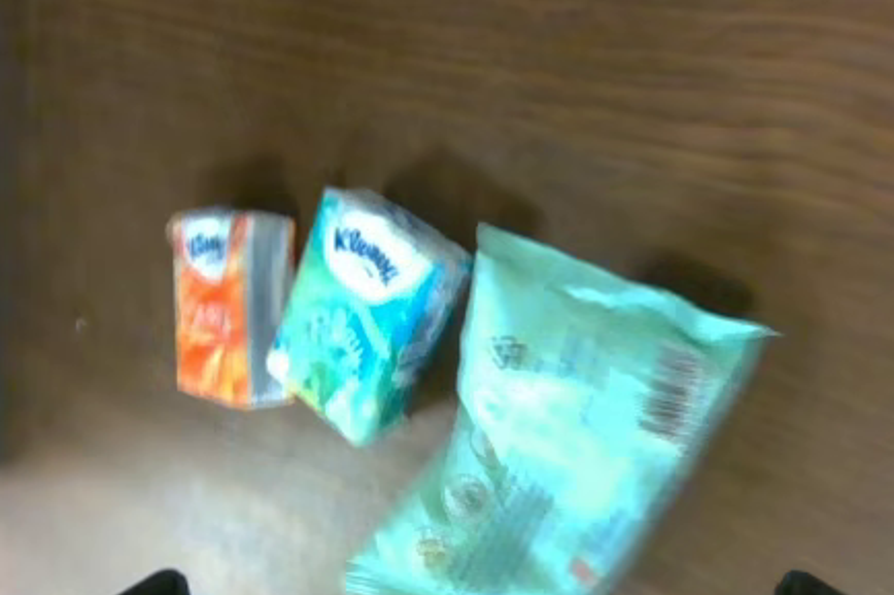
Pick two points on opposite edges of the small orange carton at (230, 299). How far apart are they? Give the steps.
True size ≈ 7.7 cm
Edges: (230, 211), (230, 406)
Size in pixels = 406 - 211 = 195 px
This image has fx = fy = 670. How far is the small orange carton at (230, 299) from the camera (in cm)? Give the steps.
Distance from the camera = focal length × true size / size in pixels = 670 × 7.7 / 195 = 26.5 cm
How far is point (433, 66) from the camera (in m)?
0.230
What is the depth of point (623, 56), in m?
0.197
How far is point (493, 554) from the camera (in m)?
0.193
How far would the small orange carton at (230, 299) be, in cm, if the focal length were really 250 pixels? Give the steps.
Distance from the camera = focal length × true size / size in pixels = 250 × 7.7 / 195 = 9.9 cm
